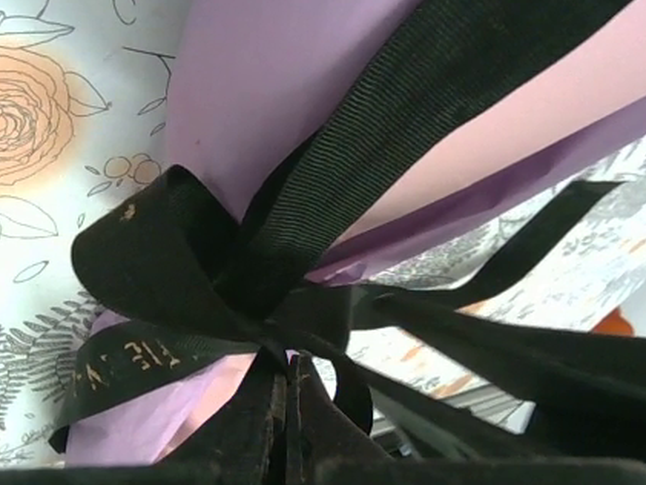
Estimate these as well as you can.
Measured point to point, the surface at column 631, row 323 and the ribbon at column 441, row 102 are 0.793 meters apart.
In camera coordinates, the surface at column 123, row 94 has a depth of 0.163 meters.
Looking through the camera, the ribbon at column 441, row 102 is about 0.118 meters away.
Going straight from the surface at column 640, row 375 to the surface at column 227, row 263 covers 0.113 meters.
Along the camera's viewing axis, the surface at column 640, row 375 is 0.162 meters out.
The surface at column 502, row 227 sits 0.374 meters from the camera.
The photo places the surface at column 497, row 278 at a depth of 0.410 meters.
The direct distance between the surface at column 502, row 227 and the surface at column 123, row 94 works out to 0.268 meters.
